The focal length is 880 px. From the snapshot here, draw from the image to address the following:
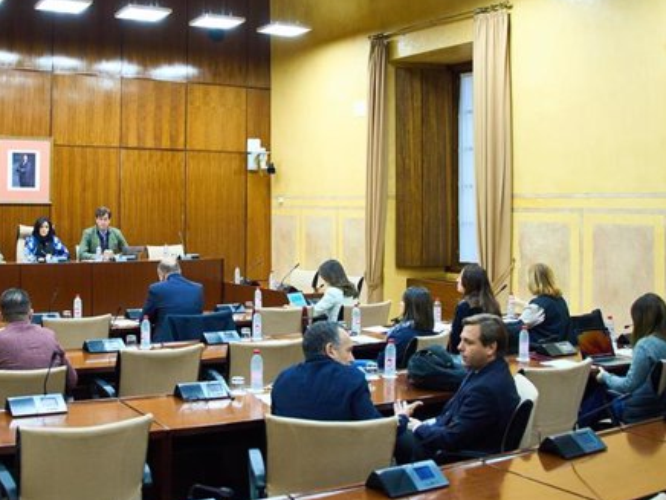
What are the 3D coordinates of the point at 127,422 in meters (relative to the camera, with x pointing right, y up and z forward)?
(-0.72, -0.61, 3.09)

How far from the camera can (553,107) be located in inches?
340

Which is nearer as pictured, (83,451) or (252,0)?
(83,451)

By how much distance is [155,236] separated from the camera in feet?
39.8

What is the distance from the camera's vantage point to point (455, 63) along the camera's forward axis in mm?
10932

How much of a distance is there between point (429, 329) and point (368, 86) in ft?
19.4

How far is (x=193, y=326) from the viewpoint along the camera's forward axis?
6.30m

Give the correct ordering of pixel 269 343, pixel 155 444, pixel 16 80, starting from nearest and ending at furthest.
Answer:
pixel 155 444 → pixel 269 343 → pixel 16 80

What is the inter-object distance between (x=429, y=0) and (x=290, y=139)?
330cm

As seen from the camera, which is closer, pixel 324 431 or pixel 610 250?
pixel 324 431

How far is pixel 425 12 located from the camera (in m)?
10.1

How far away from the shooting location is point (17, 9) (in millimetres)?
11163

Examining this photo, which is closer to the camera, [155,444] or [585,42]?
[155,444]

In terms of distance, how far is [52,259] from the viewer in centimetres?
985

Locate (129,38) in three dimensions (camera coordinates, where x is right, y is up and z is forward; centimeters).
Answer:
(-283, 293, 1195)

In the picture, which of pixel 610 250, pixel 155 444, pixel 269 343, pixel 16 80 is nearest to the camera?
pixel 155 444

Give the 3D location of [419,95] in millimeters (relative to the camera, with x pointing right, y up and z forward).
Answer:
(1062, 1908, 10866)

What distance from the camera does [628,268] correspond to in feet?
25.9

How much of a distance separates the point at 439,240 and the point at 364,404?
7.67 metres

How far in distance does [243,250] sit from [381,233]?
9.27 ft

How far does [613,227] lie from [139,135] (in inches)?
263

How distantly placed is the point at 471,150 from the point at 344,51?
214 centimetres

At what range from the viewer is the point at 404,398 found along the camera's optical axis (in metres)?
4.30
